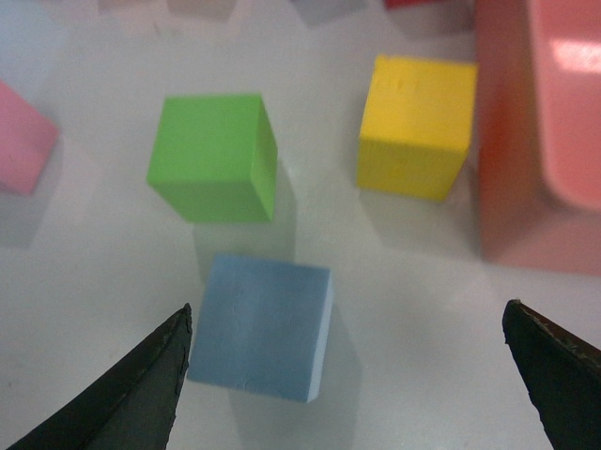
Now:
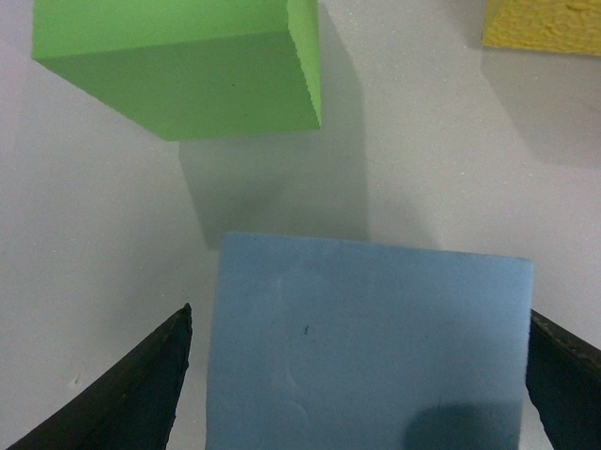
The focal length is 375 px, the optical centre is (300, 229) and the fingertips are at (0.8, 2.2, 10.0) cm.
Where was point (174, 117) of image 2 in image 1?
[196, 210]
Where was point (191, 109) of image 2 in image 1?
[205, 207]
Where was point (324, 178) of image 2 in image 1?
[271, 248]
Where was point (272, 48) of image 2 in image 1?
[244, 186]
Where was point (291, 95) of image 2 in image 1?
[254, 205]
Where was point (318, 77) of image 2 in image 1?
[272, 197]
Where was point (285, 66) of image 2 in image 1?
[249, 193]
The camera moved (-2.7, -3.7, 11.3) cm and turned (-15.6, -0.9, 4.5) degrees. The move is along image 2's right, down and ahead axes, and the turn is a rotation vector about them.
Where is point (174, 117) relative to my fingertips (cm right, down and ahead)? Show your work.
In image 1: (196, 210)
Lens distortion: small
Without the rotation = (196, 210) rotated by (15.6, 0.9, -4.5) degrees = (192, 113)
Parallax in x = 192 - 174 = 18 px
Pixels from centre = 192 - 300 = -108 px
Depth = (focal length * move right - pixels from centre * move ahead) / parallax = (375 * (-2.7) - (-108) * 11.3) / 18 = (-1012.5 - (-1220.4)) / 18 = 207.9 / 18 = 11.6 cm
Right of the camera = (x - centre x) * depth / focal length = (174 - 300) * 11.6 / 375 = -3.9 cm
Down from the camera = (y - centre y) * depth / focal length = (117 - 229) * 11.6 / 375 = -3.5 cm
From the fingertips = (right, down, depth) - fingertips = (-3.9, -3.5, 11.6) - (0.8, 2.2, 10.0) = (-4.7, -5.7, 1.6) cm
Between the fingers? no
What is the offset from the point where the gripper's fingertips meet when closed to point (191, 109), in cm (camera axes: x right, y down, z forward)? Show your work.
In image 1: (205, 207)
Lens distortion: small
Without the rotation = (205, 207) rotated by (15.6, 0.9, -4.5) degrees = (201, 109)
Parallax in x = 201 - 191 = 10 px
Pixels from centre = 201 - 300 = -99 px
Depth = (focal length * move right - pixels from centre * move ahead) / parallax = (375 * (-2.7) - (-99) * 11.3) / 10 = (-1012.5 - (-1118.7)) / 10 = 106.2 / 10 = 10.6 cm
Right of the camera = (x - centre x) * depth / focal length = (191 - 300) * 10.6 / 375 = -3.1 cm
Down from the camera = (y - centre y) * depth / focal length = (109 - 229) * 10.6 / 375 = -3.4 cm
From the fingertips = (right, down, depth) - fingertips = (-3.1, -3.4, 10.6) - (0.8, 2.2, 10.0) = (-3.9, -5.6, 0.6) cm
Between the fingers? no
